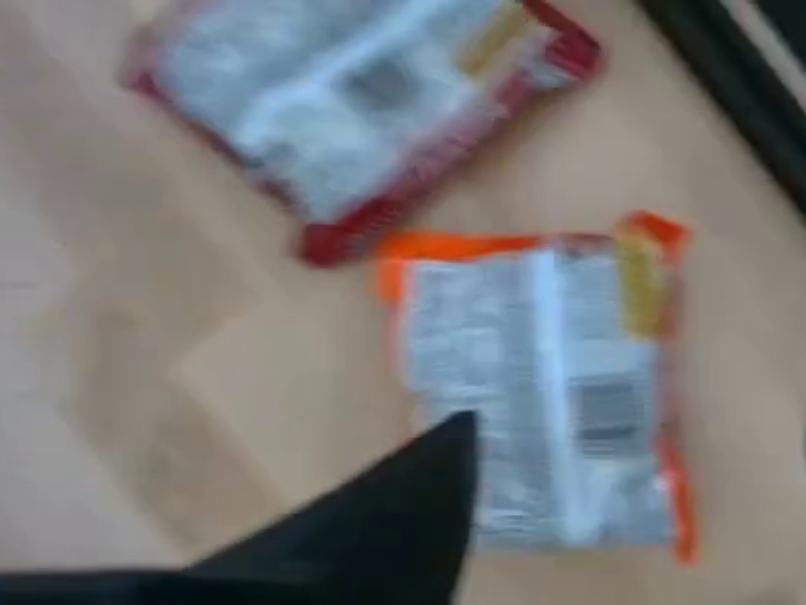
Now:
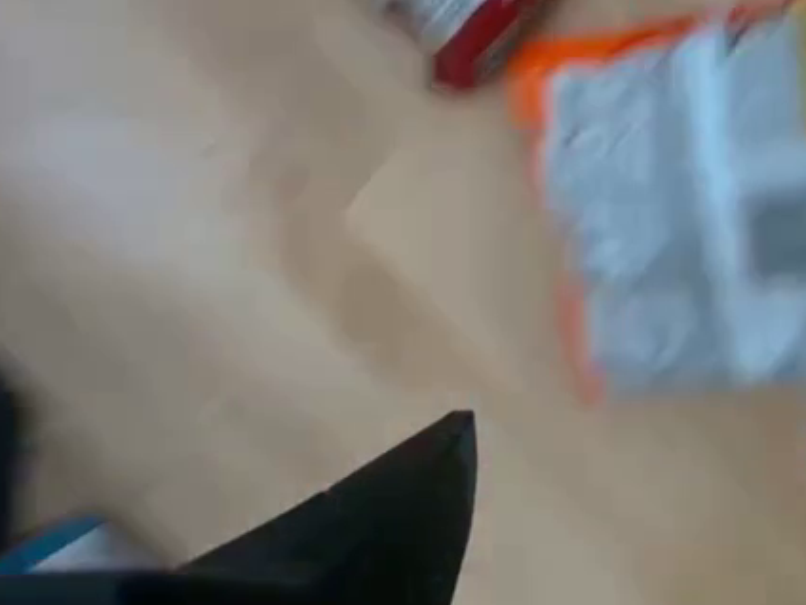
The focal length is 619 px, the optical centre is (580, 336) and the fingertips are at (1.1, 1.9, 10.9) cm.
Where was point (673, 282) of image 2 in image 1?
[512, 448]
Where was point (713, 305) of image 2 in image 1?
[547, 470]
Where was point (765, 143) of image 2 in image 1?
[593, 338]
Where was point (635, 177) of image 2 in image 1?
[483, 355]
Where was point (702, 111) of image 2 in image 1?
[543, 307]
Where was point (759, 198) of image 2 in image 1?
[588, 382]
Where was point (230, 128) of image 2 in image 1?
[59, 270]
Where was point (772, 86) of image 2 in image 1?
[601, 294]
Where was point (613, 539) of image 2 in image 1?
out of view
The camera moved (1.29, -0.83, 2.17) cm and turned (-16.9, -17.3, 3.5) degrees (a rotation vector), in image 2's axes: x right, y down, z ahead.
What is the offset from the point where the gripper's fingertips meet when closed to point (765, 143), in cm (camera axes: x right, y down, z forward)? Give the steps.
Same point in image 1: (593, 338)
Lens distortion: small, but the point shifts too little to triangulate reliably
Estimated depth ~ 16.6 cm
Right of the camera = (x - centre x) * depth / focal length = (765 - 580) * 16.6 / 619 = 5.0 cm
Down from the camera = (y - centre y) * depth / focal length = (143 - 336) * 16.6 / 619 = -5.2 cm
From the fingertips = (right, down, depth) - fingertips = (5.0, -5.2, 16.6) - (1.1, 1.9, 10.9) = (3.9, -7.1, 5.7) cm
Between the fingers? no
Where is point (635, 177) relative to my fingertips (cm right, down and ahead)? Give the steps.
Same point in image 1: (483, 355)
Lens distortion: small
Without the rotation = (483, 355) rotated by (16.9, 17.3, -3.5) degrees = (668, 168)
Shift in x = 668 - 635 = 33 px
Pixels from centre = 668 - 580 = 88 px
Depth = (focal length * move right - pixels from centre * move ahead) / shift = (619 * 1.29 - 88 * 2.17) / 33 = (798.51 - 190.96) / 33 = 607.55 / 33 = 18.4 cm
Right of the camera = (x - centre x) * depth / focal length = (635 - 580) * 18.4 / 619 = 1.6 cm
Down from the camera = (y - centre y) * depth / focal length = (177 - 336) * 18.4 / 619 = -4.7 cm
From the fingertips = (right, down, depth) - fingertips = (1.6, -4.7, 18.4) - (1.1, 1.9, 10.9) = (0.5, -6.6, 7.5) cm
Between the fingers? no
